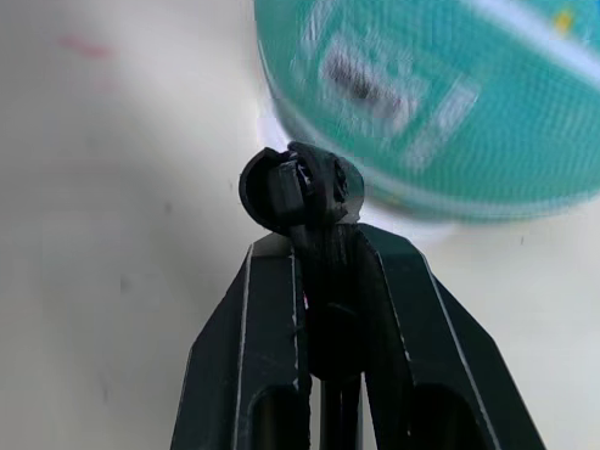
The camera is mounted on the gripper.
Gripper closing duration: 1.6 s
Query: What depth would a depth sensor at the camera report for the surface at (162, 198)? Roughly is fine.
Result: 18 cm
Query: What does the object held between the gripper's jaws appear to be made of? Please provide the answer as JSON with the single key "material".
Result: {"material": "plastic or rubber"}
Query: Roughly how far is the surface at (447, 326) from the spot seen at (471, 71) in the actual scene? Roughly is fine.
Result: 9 cm
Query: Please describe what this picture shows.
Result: A dark gripper holds a small black object with a rounded top above a pale surface, with a blurred teal, rounded item bearing printed markings lying beyond it.
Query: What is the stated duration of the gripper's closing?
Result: 1.6 s
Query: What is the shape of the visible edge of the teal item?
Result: Curved and rounded
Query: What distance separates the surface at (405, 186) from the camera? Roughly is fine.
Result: 16 cm
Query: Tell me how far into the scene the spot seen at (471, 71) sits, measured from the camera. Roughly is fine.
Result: 13 cm
